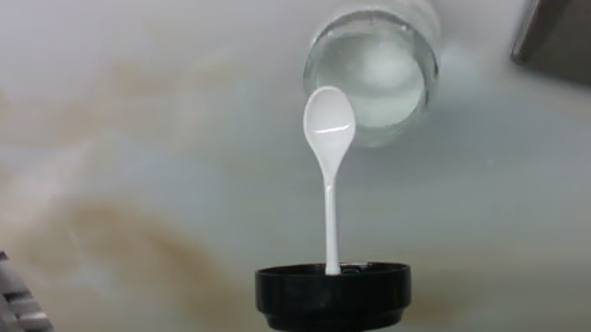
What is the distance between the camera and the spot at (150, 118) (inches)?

Around 16.7 inches.

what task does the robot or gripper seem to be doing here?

maybe spoon handling or stirring

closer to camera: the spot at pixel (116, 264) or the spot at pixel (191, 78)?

The spot at pixel (191, 78) is closest.

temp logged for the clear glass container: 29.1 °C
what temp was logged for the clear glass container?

The clear glass container was logged at 29.1 °C.

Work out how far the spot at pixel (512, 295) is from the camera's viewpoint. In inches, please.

Close to 17.0 inches.

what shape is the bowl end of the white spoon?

oval

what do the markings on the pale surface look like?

blurry tan and brown patches

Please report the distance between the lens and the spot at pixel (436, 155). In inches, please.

Close to 15.5 inches.

